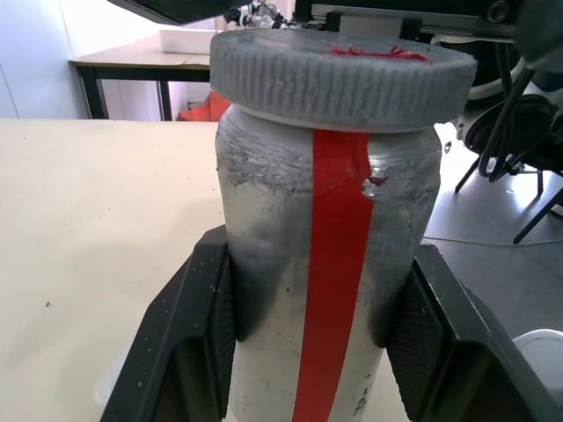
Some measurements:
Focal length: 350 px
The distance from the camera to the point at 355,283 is 6.5 centimetres.
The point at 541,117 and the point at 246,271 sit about 31.1 centimetres from each other.
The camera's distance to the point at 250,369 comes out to 8.6 centimetres.
